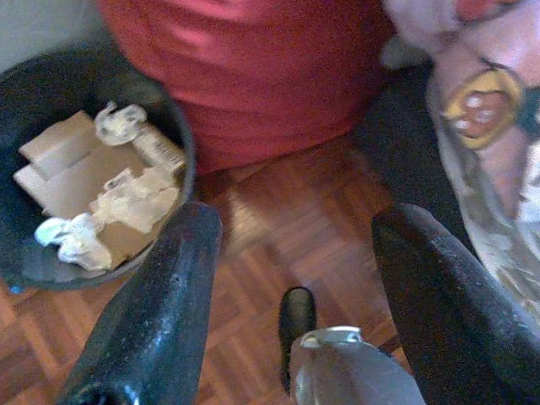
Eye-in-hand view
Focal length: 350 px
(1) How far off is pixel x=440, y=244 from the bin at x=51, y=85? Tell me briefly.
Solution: Approximately 0.548 m.
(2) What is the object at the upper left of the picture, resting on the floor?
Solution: A black waste bin
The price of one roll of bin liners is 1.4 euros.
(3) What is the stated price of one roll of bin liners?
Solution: 1.4 euros
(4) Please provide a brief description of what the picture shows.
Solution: The picture shows a view down past two dark gripper fingers to a wooden parquet floor, with a black bin holding cardboard and crumpled paper on the left, a large red object at the top and a patterned, partly pink item on the right.
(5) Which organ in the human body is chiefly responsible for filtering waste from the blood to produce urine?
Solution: The kidney filters waste from the blood to produce urine.
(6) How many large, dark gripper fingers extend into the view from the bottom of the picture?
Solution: There are two gripper fingers.
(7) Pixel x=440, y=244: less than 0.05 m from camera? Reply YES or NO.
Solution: NO
